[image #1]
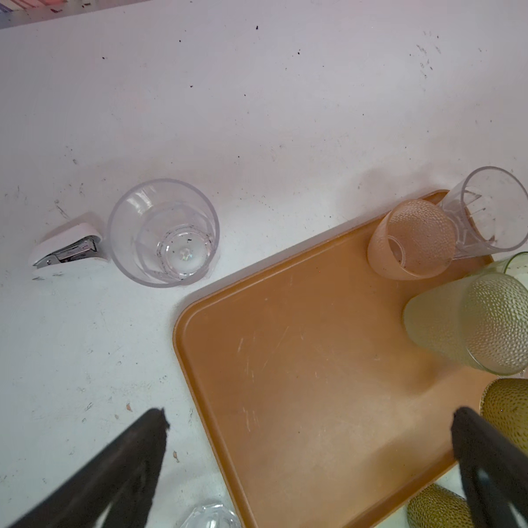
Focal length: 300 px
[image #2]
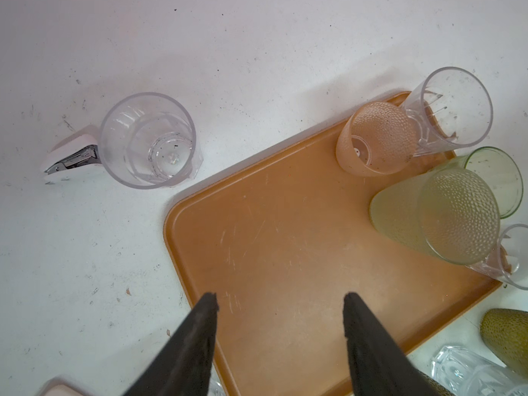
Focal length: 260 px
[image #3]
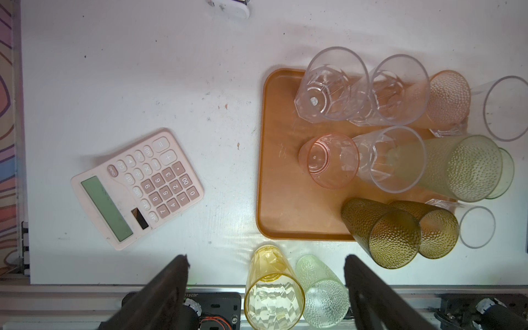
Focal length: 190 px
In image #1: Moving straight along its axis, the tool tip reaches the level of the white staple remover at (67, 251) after 19 cm.
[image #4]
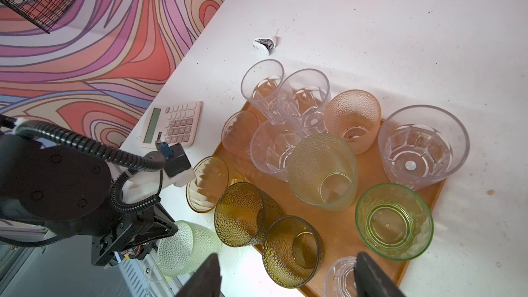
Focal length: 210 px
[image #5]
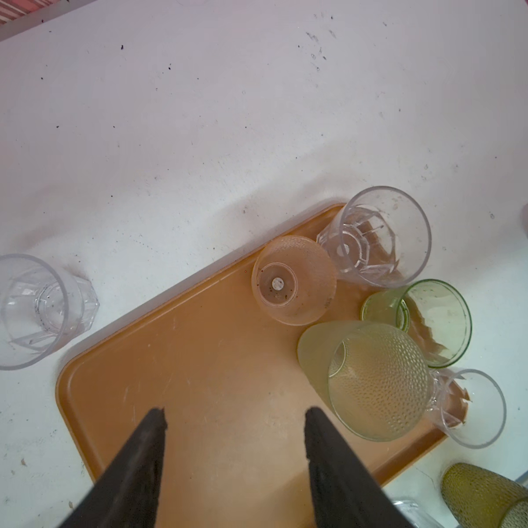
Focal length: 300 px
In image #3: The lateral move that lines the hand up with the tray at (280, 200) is 3 cm to the right.
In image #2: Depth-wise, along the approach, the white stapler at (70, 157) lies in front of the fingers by 20 cm.
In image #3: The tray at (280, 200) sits 33 cm from the camera.
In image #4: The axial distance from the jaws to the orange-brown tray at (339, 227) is 16 cm.
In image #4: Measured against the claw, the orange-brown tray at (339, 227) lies right.
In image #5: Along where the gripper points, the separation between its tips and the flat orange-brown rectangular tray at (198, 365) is 18 cm.
